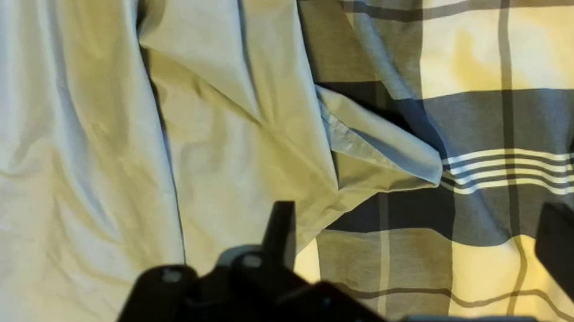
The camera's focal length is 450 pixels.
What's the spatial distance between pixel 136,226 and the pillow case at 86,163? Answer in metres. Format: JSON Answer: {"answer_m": 0.085}
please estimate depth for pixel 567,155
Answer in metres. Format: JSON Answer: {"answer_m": 0.407}
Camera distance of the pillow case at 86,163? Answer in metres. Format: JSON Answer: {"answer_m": 0.493}
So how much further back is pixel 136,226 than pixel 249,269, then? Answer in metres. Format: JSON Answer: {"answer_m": 0.401}
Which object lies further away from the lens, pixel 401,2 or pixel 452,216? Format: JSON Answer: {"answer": "pixel 452,216"}
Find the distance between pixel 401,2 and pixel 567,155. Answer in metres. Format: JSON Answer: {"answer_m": 0.215}
